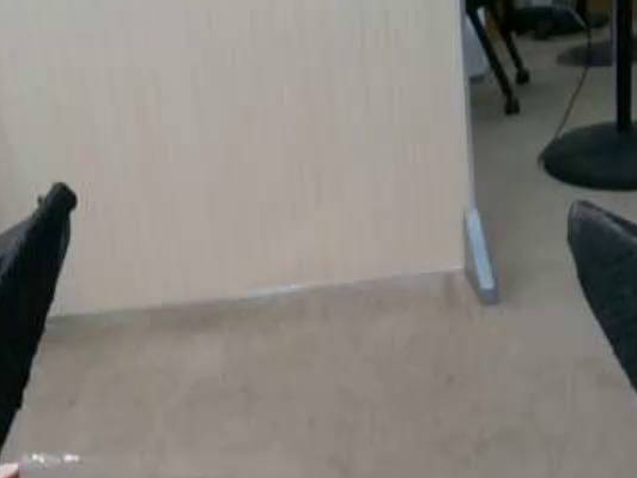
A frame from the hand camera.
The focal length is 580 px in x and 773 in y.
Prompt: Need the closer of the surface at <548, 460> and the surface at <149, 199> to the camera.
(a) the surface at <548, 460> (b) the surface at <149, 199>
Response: (a) the surface at <548, 460>

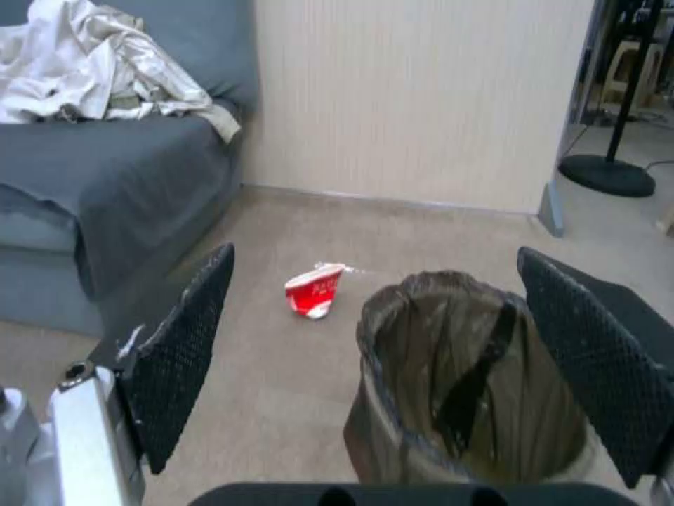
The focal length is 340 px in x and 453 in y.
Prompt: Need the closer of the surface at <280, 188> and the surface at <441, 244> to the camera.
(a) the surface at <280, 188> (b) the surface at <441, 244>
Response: (b) the surface at <441, 244>

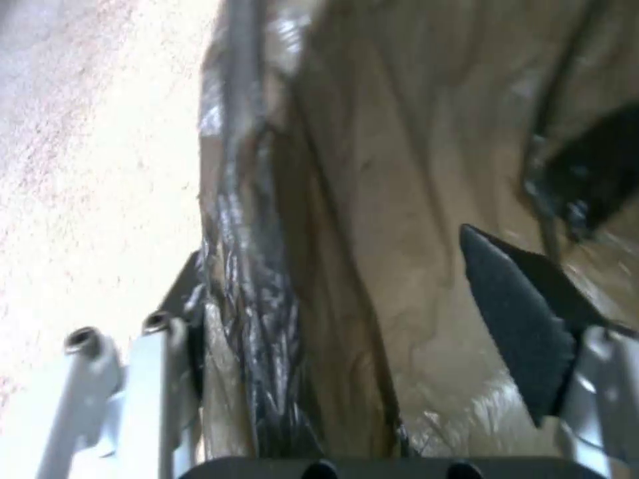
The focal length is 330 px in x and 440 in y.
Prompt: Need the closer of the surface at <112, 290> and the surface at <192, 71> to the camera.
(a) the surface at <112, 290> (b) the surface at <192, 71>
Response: (a) the surface at <112, 290>

